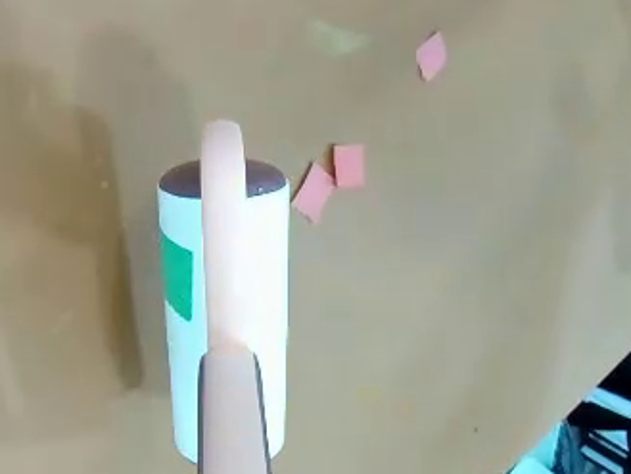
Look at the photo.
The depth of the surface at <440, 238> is 40.8 centimetres.
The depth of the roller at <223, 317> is 16.8 centimetres.
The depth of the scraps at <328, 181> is 32.7 centimetres.
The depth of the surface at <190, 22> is 25.4 centimetres.
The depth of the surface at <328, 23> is 30.6 centimetres.
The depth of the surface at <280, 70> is 29.1 centimetres.
